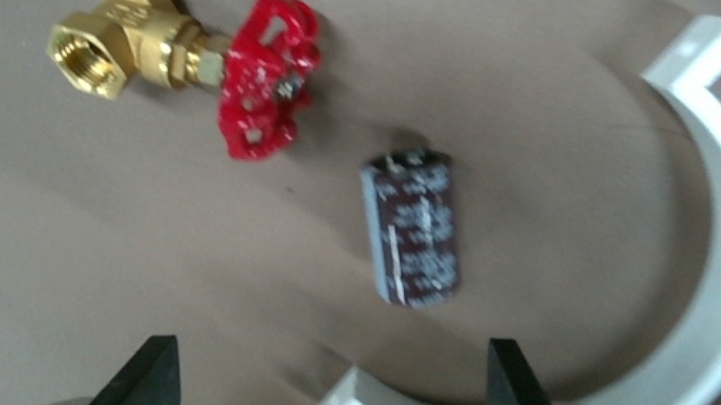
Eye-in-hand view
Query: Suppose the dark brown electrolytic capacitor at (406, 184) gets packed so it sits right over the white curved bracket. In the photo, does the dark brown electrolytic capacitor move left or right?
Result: right
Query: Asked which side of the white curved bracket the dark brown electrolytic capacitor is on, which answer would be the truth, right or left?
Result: left
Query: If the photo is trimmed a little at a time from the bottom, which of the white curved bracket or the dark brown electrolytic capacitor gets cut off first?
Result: the white curved bracket
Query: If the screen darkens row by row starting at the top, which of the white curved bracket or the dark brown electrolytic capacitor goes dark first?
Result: the dark brown electrolytic capacitor
